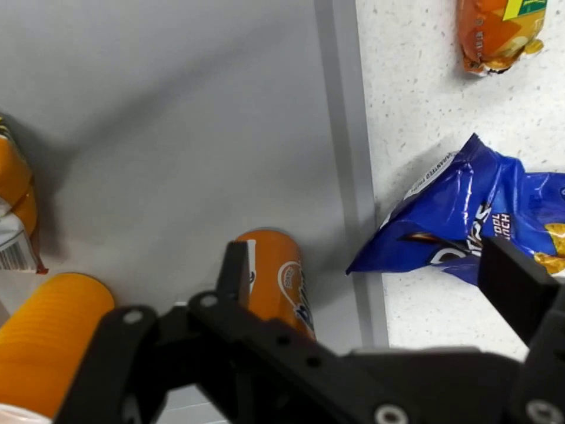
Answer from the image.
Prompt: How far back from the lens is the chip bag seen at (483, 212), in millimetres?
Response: 256 millimetres

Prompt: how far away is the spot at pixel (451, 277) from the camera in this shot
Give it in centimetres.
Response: 34.3 centimetres

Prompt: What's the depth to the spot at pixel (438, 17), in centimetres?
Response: 24.4 centimetres

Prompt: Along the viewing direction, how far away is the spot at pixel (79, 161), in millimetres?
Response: 277 millimetres

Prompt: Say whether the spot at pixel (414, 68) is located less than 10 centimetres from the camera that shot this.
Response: no

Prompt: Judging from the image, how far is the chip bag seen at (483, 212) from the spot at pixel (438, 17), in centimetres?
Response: 11.5 centimetres

